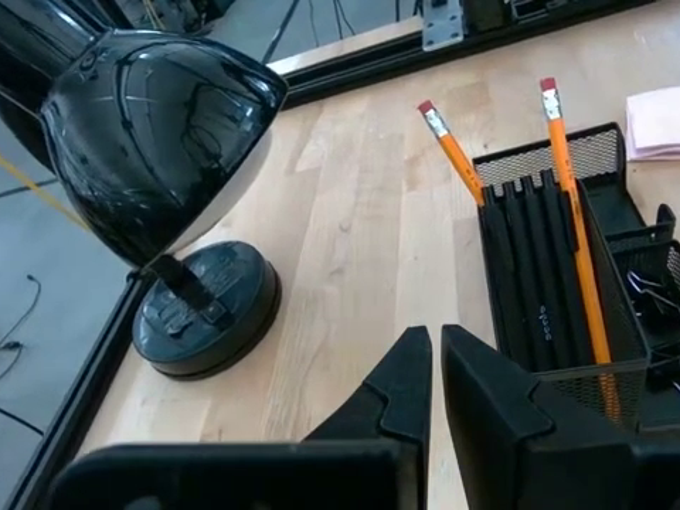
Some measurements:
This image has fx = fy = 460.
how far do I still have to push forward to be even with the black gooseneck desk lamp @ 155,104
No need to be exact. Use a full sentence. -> The forward distance from the fingertips along the gripper's pointing direction to the black gooseneck desk lamp @ 155,104 is 12 centimeters.
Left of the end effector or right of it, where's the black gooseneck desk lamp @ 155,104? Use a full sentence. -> Horizontally, the black gooseneck desk lamp @ 155,104 is offset from the gripper to the left.
